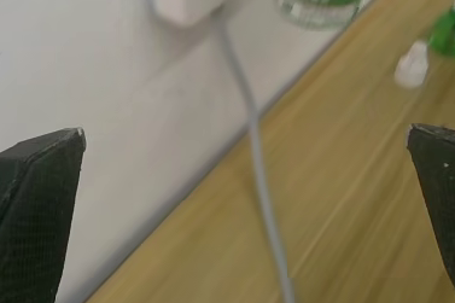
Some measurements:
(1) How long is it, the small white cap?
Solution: 0.046 metres
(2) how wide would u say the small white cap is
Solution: 0.026 metres
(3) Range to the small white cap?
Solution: 0.441 metres
